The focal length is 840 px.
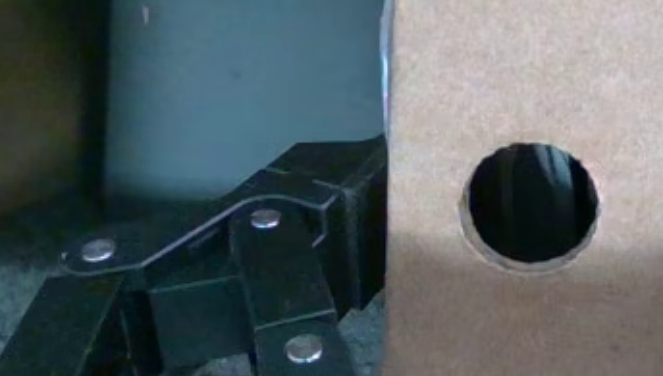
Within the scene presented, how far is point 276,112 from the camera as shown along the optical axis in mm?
441

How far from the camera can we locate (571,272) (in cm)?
12.0

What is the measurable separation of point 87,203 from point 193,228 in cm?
37.4

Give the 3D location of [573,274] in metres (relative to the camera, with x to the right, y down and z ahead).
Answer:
(0.035, 0.013, 0.120)

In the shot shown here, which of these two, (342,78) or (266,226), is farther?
(342,78)

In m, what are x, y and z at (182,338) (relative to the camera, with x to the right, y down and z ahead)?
(-0.019, 0.019, 0.116)

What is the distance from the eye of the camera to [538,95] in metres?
0.116

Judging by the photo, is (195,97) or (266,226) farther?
(195,97)

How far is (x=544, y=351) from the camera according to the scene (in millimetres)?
124

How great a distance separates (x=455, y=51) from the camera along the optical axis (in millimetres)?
118

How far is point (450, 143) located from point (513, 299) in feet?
0.081

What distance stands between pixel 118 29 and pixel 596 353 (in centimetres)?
36.9

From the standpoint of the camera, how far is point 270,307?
0.100 metres

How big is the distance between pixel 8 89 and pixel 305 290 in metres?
0.373

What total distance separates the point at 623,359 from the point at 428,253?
0.032 m

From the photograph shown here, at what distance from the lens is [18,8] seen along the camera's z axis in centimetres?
42.8

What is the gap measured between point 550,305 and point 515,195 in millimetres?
17

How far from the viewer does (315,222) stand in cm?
11.9

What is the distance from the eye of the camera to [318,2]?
423 mm

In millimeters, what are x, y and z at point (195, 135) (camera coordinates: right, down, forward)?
(-68, -28, 452)
